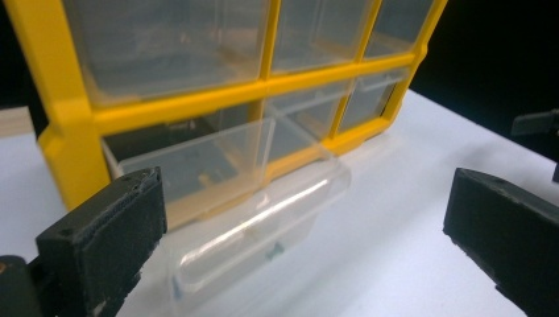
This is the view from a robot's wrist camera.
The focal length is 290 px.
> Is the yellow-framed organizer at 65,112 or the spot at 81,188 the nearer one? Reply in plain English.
It's the yellow-framed organizer at 65,112.
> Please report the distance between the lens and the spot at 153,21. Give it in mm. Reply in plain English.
148 mm or so.
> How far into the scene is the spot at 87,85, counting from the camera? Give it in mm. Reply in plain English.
It's roughly 144 mm from the lens.
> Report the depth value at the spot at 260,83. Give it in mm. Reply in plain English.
The camera is 218 mm from the spot at 260,83.
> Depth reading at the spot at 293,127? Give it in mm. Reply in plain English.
Depth: 208 mm.
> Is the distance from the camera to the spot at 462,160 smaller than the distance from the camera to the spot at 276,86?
no
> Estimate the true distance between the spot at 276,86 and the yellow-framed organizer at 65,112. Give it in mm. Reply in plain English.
Just about 140 mm.
